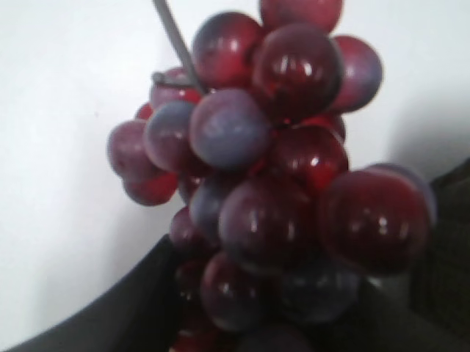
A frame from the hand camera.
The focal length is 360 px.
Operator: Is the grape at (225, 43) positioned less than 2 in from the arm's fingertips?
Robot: no
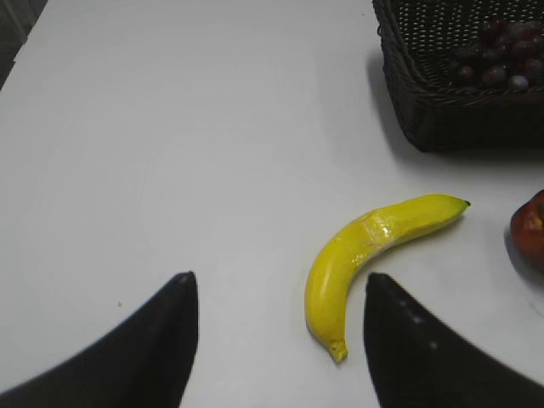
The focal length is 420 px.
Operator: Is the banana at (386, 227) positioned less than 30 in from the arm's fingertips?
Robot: yes
